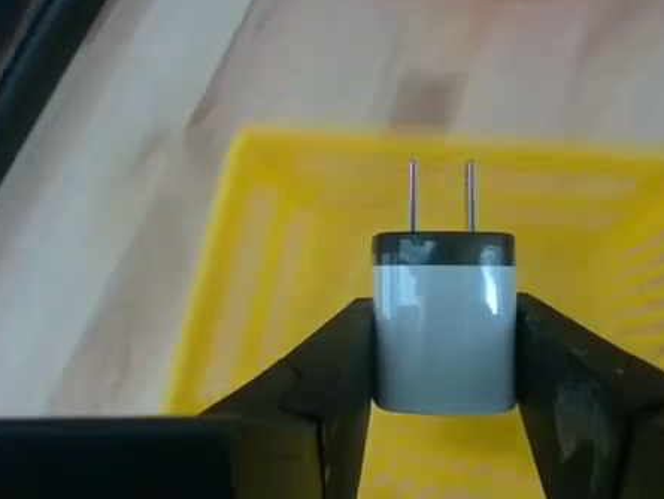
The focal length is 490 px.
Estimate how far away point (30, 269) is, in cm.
24.3
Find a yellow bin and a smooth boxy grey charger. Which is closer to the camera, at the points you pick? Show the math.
Yellow bin: pixel (603, 212), depth ≈ 16.7 cm
Smooth boxy grey charger: pixel (445, 277), depth ≈ 9.0 cm
Compare the depths: 9.0 < 16.7
Closer: smooth boxy grey charger
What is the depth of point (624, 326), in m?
0.17
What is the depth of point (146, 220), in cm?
23.8
